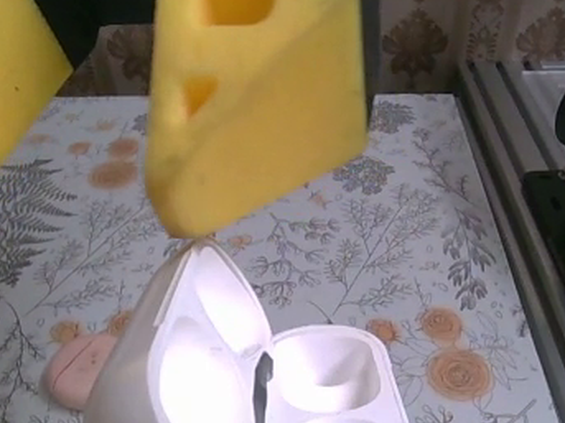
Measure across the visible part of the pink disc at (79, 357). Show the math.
Physical size ≈ 4.6 cm
Edges: (57, 403), (92, 332)
Size in pixels = √((92 − 57)² + (403 − 332)²) = 79 px
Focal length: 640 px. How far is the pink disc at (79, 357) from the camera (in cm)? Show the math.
Depth = focal length × physical size / size in pixels = 640 × 4.6 / 79 = 37.3 cm
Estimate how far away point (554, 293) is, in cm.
43.8
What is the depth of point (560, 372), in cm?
39.2
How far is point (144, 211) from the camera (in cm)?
50.0
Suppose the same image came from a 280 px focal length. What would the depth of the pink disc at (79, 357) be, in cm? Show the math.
Depth = focal length × physical size / size in pixels = 280 × 4.6 / 79 = 16.3 cm
